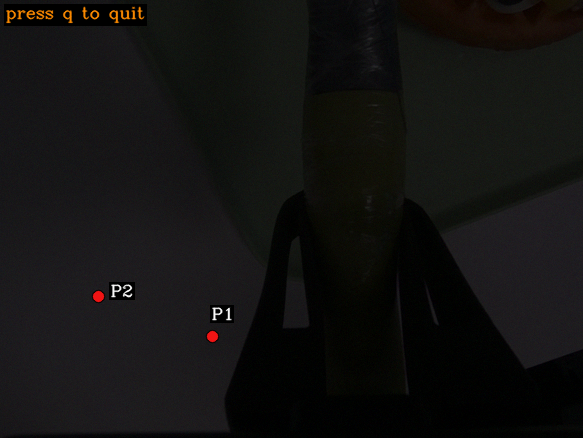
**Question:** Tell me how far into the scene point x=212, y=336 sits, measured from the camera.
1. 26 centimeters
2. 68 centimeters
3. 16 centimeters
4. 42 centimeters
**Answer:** 1.

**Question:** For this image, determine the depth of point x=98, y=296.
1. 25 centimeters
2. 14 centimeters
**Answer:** 1.

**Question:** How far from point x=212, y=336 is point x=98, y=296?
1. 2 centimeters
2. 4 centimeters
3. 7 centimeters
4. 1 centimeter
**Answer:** 3.

